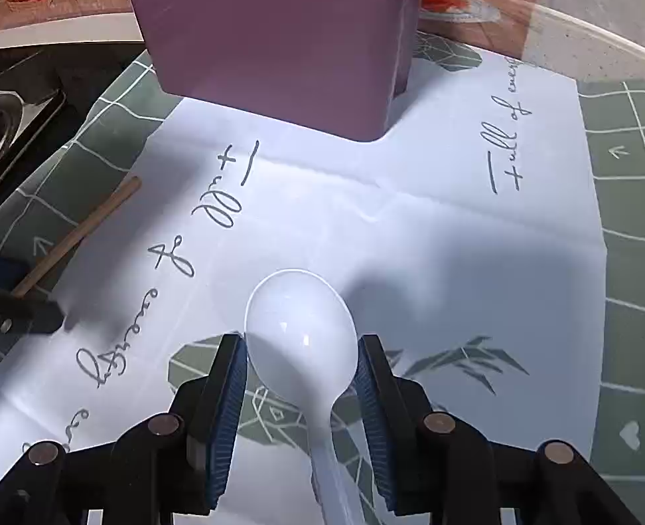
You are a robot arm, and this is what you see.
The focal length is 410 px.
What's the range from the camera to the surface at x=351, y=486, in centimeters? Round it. About 15 cm
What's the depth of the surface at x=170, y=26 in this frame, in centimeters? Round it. About 22 cm
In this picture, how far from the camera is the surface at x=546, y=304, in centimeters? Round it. About 19 cm
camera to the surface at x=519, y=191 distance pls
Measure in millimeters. About 225 mm
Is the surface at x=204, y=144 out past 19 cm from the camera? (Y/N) Y
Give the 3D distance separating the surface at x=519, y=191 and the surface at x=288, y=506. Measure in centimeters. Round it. About 21 cm
